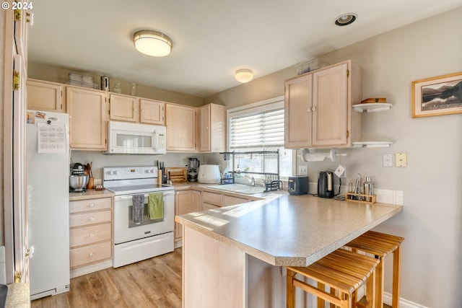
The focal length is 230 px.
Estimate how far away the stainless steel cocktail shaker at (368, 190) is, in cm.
199.4
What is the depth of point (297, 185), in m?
2.418
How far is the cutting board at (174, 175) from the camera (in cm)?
384.4
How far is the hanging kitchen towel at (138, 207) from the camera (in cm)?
276.8
